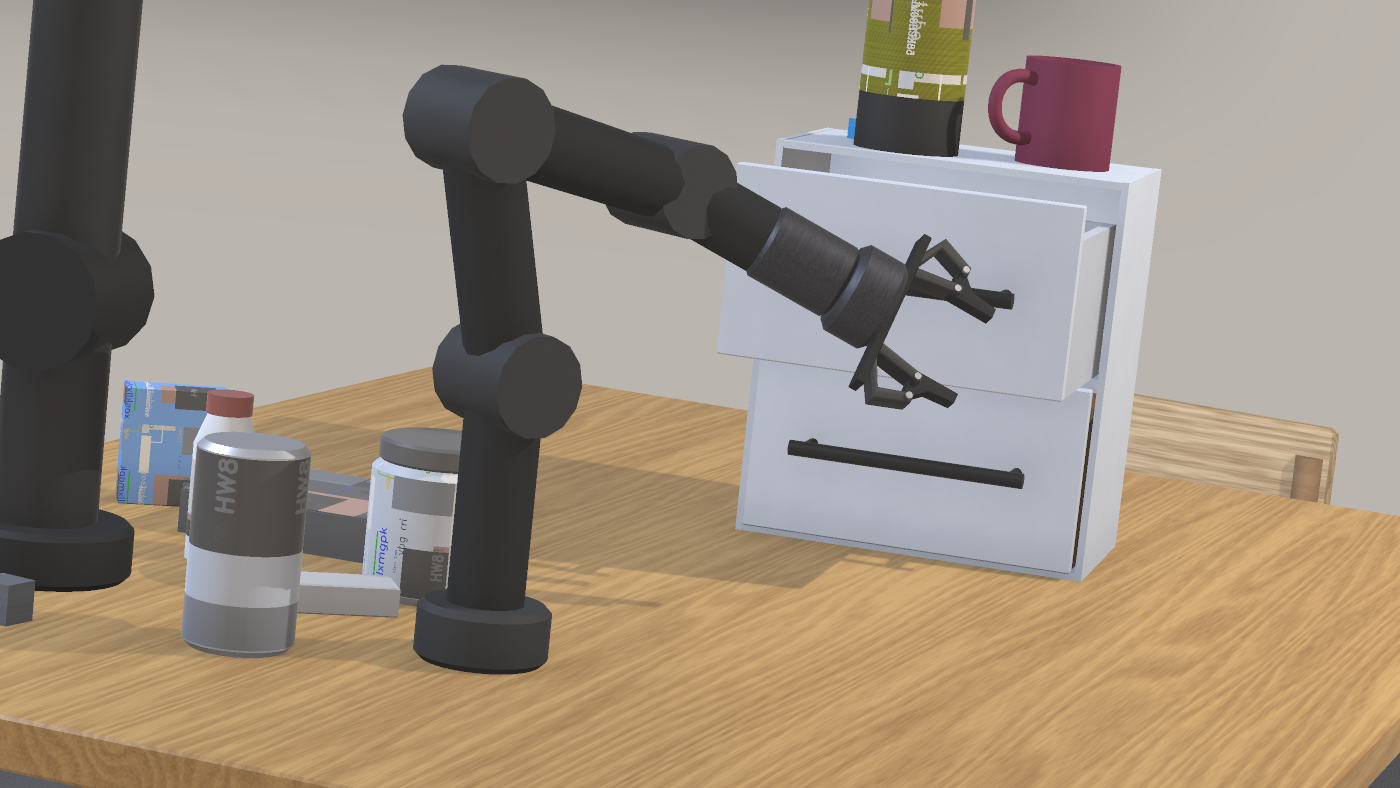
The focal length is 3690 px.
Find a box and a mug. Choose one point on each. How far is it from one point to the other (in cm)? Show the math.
Box: at (158, 440), depth ≈ 253.7 cm
Mug: at (1061, 112), depth ≈ 263.4 cm
Difference in the image plane ≈ 67.2 cm
Depth difference = 263.4 - 253.7 = 9.7 cm
Distance = sqrt(difference in the image plane^2 + depth difference^2) = sqrt(67.2^2 + 9.7^2) = 67.9 cm
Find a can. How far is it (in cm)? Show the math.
Location: (245, 544)
Edges: (236, 656), (255, 433)
Size in the image = sqrt((255 - 236)^2 + (656 - 433)^2) = 224 px
Real size ≈ 12.9 cm
Distance from the camera = focal length * real size / size in the image = 3690 * 12.9 / 224 = 212.5 cm
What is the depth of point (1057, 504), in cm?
260.4
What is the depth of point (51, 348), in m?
2.227
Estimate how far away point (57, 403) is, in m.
2.249
